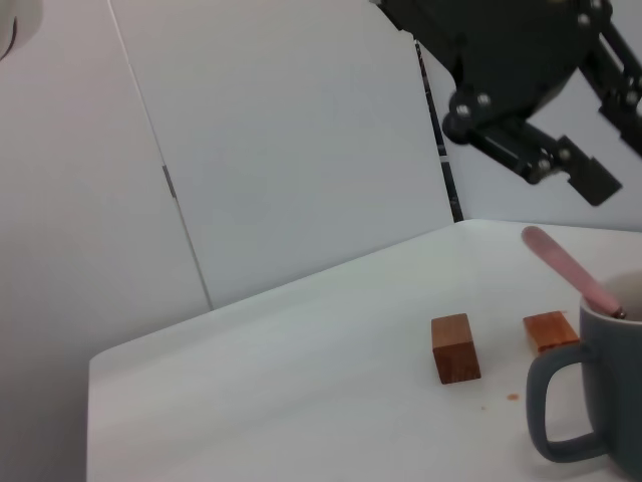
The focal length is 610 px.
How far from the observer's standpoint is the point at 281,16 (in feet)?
2.754

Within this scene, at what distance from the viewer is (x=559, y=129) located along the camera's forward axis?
2.412 feet

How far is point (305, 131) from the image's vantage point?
2.864 feet

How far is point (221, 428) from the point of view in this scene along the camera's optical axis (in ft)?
1.590

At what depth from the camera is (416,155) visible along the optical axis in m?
0.943

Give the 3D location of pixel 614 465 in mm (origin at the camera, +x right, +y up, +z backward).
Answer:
(149, -116, -319)

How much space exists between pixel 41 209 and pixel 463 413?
59.8cm

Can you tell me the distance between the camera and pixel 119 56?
77.6 centimetres

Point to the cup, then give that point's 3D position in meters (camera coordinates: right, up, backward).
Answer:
[592,402], at (0.131, -0.079, -0.304)

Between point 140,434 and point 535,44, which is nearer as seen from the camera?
point 535,44

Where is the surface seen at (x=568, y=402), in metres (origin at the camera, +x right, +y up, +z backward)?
(0.153, -0.102, -0.391)

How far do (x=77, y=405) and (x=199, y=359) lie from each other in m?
0.263

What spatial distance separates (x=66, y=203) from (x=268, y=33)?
34.9cm

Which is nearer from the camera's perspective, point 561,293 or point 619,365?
point 619,365

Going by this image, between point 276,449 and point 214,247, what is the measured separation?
18.19 inches

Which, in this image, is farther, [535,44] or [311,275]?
[311,275]

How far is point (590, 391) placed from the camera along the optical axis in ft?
0.999

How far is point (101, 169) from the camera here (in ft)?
2.587
